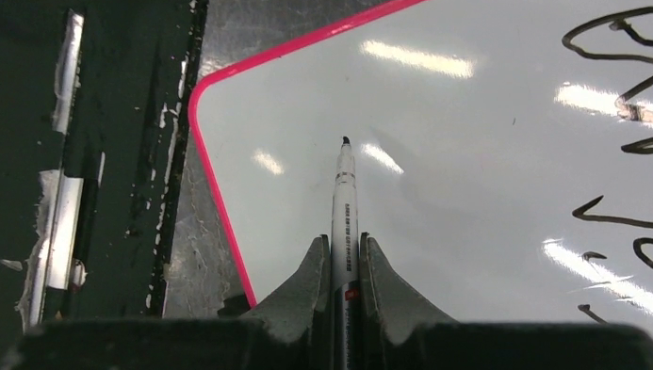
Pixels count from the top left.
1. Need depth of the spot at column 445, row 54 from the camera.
183 millimeters
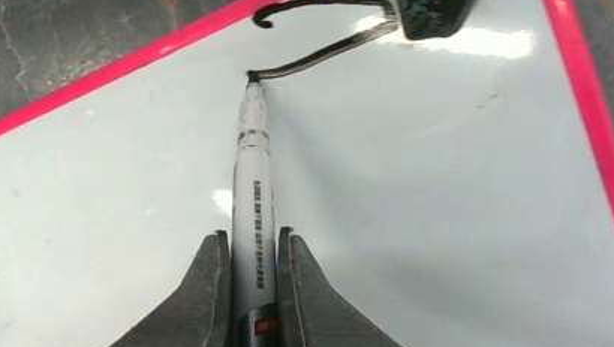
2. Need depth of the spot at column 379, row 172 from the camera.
177 millimeters
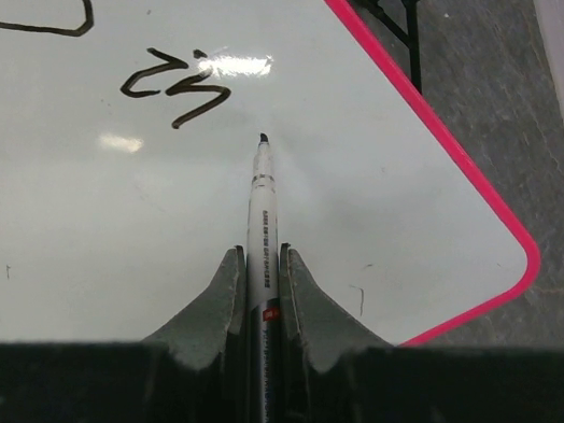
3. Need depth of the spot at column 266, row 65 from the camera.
190 millimeters
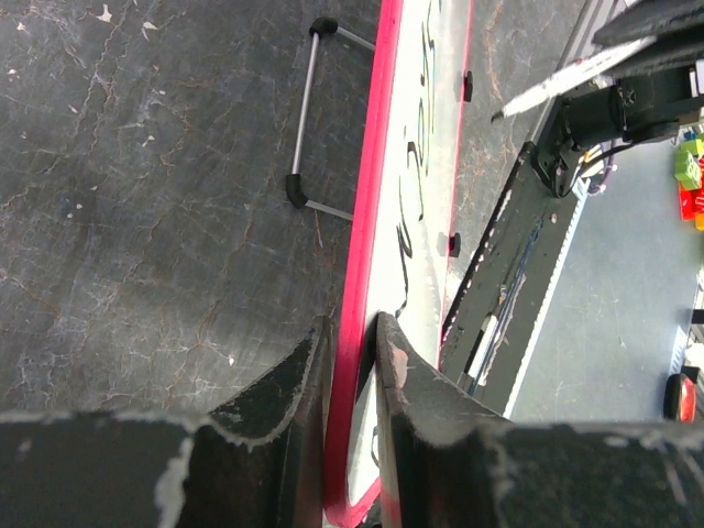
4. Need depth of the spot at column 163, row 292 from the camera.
296 millimeters
